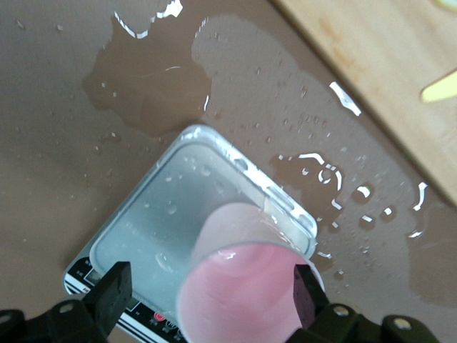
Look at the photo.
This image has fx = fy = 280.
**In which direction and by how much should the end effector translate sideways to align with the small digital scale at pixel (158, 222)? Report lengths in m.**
Left 0.047 m

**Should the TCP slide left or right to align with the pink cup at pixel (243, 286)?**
Right

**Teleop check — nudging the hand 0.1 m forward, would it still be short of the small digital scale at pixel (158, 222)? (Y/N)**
N

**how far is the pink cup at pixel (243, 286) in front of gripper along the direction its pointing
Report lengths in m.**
Around 0.027 m

